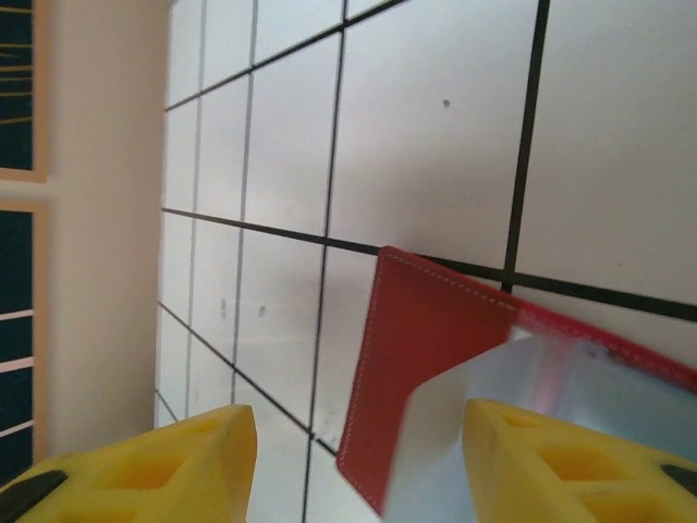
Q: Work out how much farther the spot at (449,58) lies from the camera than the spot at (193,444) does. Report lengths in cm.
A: Roughly 7.7 centimetres farther from the camera.
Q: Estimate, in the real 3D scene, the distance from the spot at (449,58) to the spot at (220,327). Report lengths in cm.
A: Best guess: 24.7 centimetres.
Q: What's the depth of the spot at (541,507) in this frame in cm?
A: 5.7 centimetres.
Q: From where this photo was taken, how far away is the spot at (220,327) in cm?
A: Estimated at 32.2 centimetres.
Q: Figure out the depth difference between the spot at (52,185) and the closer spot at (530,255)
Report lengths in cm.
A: Roughly 31.8 centimetres farther from the camera.
